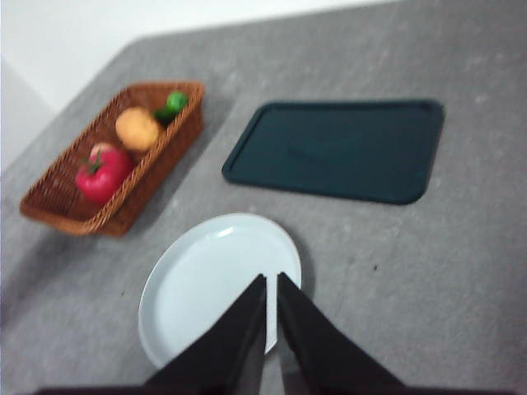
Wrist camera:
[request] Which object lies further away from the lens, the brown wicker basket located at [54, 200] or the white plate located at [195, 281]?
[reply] The brown wicker basket
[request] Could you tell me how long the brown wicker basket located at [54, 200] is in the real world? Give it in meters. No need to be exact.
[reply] 0.29m
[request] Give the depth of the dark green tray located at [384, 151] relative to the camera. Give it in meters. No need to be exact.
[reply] 0.44m
